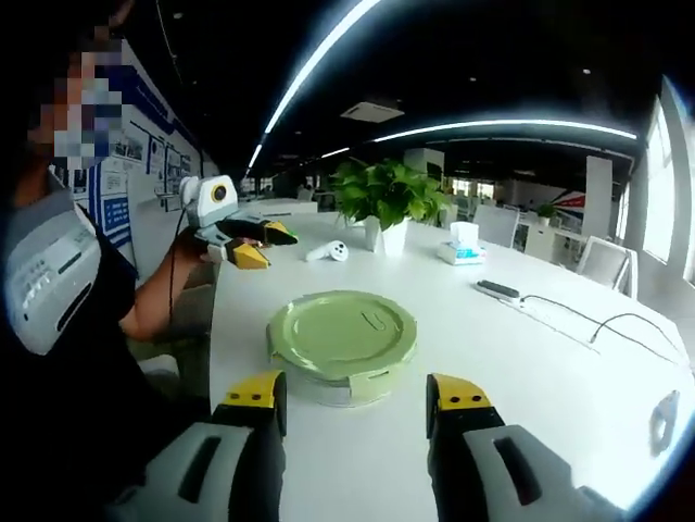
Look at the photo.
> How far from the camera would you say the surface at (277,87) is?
2.795 metres
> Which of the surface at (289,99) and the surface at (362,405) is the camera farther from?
the surface at (289,99)
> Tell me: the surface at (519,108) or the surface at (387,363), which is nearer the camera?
the surface at (387,363)
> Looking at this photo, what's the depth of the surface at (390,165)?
0.632 metres
